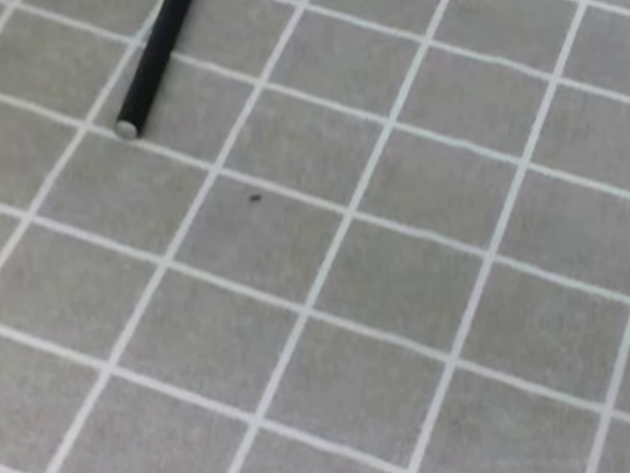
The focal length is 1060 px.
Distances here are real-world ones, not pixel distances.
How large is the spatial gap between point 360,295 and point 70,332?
91 mm

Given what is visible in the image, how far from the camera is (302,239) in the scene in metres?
0.35

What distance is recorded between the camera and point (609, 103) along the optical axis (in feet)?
1.24

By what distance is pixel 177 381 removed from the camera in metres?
0.32

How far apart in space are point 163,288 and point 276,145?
0.07 meters

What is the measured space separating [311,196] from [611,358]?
11.1 cm

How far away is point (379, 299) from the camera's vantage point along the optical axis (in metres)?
0.34

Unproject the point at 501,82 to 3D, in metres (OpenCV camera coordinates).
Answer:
(0.067, -0.055, 0.382)

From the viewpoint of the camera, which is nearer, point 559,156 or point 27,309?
point 27,309

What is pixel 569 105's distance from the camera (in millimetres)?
377

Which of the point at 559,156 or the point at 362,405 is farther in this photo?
the point at 559,156

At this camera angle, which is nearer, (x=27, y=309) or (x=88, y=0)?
(x=27, y=309)

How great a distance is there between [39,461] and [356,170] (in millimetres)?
139

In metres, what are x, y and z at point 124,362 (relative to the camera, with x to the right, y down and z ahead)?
(-0.058, 0.038, 0.325)

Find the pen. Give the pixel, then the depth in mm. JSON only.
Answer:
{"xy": [171, 7], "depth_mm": 389}

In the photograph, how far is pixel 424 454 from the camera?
309mm

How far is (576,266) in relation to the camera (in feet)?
1.12

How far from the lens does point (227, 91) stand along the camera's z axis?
0.38 meters
